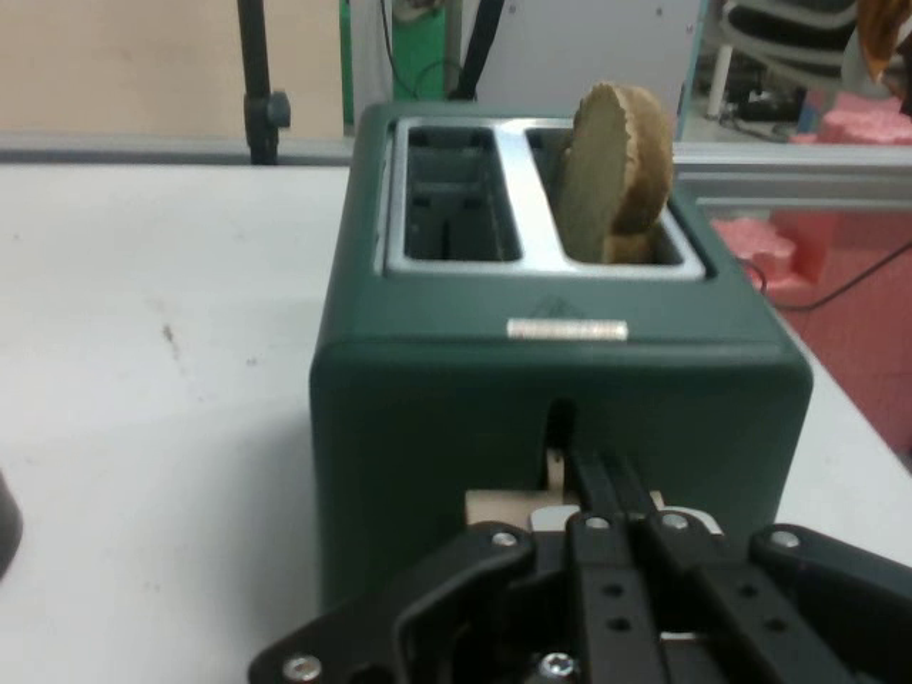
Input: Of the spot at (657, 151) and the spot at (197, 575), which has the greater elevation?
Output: The spot at (657, 151) is higher.
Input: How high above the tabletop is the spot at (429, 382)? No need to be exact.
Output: Its height is 15 centimetres.
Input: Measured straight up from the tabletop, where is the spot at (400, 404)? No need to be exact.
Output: It's 15 centimetres up.
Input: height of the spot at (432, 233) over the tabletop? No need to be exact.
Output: It's 12 centimetres up.
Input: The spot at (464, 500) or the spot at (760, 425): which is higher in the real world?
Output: It's the spot at (760, 425).
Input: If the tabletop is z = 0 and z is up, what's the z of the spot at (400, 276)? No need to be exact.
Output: Its height is 16 centimetres.
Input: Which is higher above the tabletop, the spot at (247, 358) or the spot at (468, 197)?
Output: It's the spot at (468, 197).
